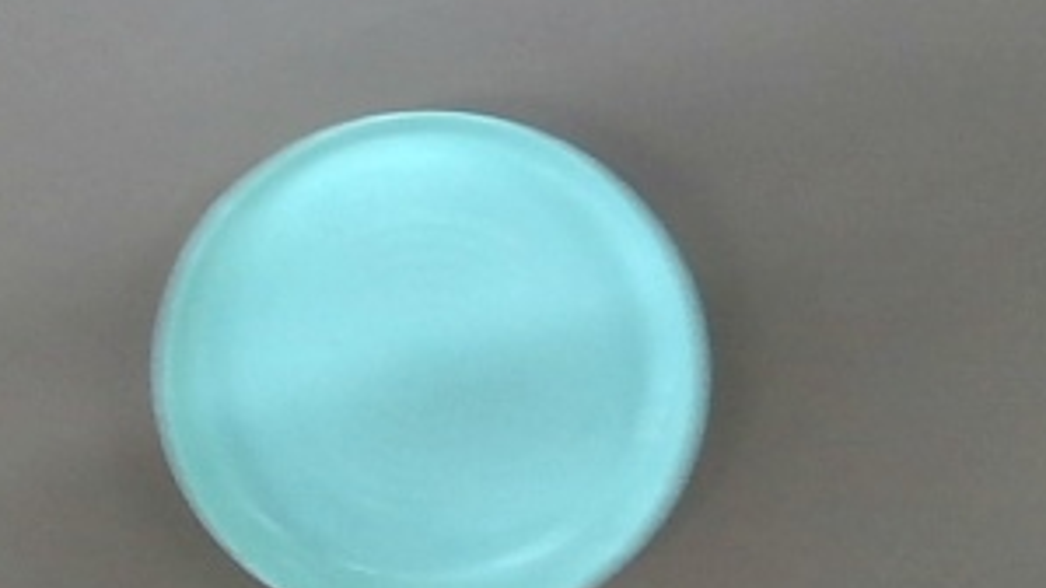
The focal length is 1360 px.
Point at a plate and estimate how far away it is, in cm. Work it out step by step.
Pixel: (432, 358)
Edge pixels: (152, 374), (708, 374)
Apparent span = 708 − 152 = 556 px
Actual span ≈ 19.5 cm
Depth = focal length × actual span ÷ apparent span = 1360 × 19.5 ÷ 556 = 47.7 cm
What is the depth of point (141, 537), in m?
0.500
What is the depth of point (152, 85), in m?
0.466
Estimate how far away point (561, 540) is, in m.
0.490
